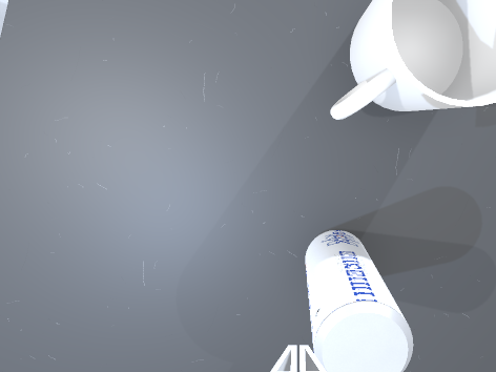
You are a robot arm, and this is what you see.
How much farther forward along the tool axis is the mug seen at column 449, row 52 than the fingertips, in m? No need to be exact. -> about 0.20m
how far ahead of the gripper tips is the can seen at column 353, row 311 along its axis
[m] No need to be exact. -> about 0.07m
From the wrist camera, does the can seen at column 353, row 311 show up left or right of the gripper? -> right
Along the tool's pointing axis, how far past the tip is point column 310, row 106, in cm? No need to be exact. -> about 20cm
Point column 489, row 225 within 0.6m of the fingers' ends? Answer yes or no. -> yes
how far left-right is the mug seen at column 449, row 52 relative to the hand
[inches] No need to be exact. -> right: 5in
